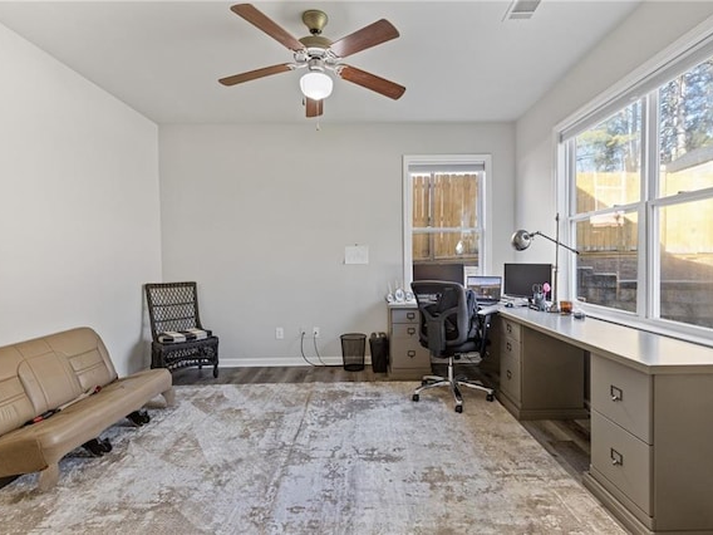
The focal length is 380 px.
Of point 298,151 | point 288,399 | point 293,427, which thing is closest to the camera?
point 293,427

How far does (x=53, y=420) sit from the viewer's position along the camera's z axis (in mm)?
2200

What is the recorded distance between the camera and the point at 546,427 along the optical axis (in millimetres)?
2677

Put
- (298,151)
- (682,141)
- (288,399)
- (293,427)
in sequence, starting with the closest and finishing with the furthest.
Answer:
(682,141) < (293,427) < (288,399) < (298,151)

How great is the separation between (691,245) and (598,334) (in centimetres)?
71

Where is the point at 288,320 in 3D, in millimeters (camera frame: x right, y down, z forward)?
(-777, 609, 4368)

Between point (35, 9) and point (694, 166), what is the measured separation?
12.9 ft

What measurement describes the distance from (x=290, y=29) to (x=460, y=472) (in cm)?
292

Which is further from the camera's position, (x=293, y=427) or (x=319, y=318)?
(x=319, y=318)

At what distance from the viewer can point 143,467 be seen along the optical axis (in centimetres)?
226

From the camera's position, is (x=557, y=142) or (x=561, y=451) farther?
(x=557, y=142)

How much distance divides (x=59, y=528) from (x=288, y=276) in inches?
113

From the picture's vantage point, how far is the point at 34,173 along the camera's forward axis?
2731 millimetres

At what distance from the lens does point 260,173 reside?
4328 mm

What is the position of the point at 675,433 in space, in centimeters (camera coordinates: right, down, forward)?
(131, 68, 153)

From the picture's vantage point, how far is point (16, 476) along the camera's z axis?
221cm

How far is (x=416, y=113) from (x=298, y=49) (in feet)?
6.54

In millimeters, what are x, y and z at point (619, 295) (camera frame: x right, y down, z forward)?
(1890, 203, 2688)

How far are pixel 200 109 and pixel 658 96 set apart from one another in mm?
3820

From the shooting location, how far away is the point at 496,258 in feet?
14.3

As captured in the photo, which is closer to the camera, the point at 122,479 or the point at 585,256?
the point at 122,479

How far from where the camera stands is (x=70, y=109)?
309 centimetres

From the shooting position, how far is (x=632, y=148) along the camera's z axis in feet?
8.29
